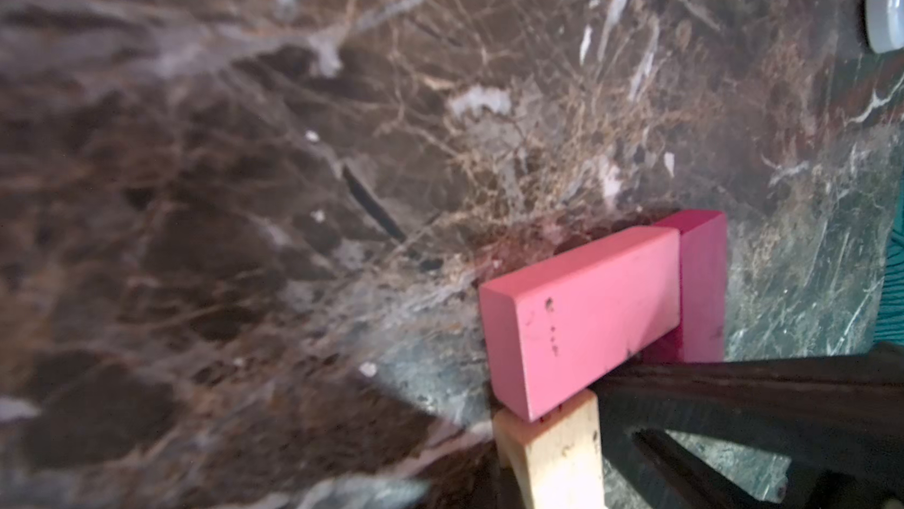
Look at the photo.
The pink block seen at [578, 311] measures 3.1 centimetres across.
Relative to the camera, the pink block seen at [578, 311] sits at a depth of 8.5 centimetres.
